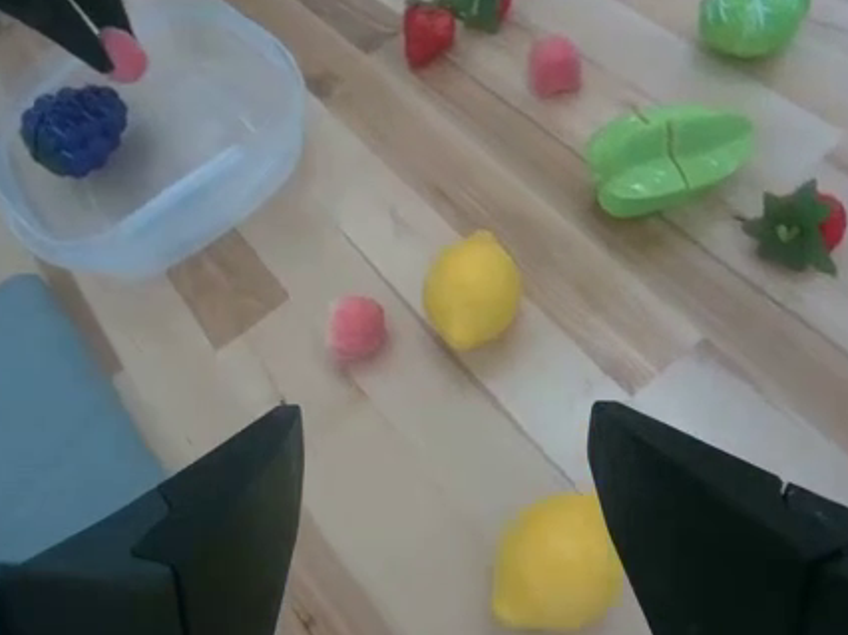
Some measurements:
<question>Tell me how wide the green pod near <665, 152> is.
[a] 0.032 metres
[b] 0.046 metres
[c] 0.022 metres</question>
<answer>b</answer>
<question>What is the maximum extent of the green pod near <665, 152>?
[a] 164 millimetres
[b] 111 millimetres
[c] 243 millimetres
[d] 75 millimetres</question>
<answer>d</answer>
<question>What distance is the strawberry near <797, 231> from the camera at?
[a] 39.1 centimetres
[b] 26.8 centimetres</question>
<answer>b</answer>
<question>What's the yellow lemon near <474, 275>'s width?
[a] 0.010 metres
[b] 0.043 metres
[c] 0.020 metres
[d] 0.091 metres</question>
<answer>b</answer>
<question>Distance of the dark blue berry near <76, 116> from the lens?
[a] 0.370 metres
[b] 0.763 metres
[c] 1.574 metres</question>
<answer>a</answer>
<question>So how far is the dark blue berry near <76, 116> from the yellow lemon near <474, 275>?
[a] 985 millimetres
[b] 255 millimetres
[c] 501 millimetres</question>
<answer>b</answer>
